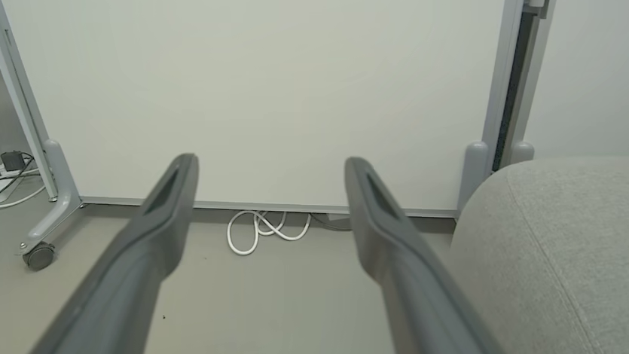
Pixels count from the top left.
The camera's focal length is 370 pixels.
(1) What is the true 3D distance from the point at (422, 17) to the point at (45, 248)? (in meters)
Solution: 0.933 meters
(2) Give the depth of the point at (564, 90) relative to the camera. (in meters)
Solution: Looks like 0.682 meters.
(3) What's the depth of the point at (626, 91) in this frame? (in meters)
Solution: It's 0.670 meters away.
(4) Checking: how far is the point at (577, 83) from my camera right now? (in meters)
Solution: The camera is 0.674 meters from the point at (577, 83).
(5) Give the range difference of the point at (212, 287) relative to the point at (422, 17). (in meters)
Solution: Roughly 0.127 meters.
(6) What's the camera's distance to the point at (45, 248)? (in meters)
Solution: Estimated at 0.798 meters.
(7) the depth at the point at (206, 269)? (in meters)
Solution: 0.803 meters, roughly.
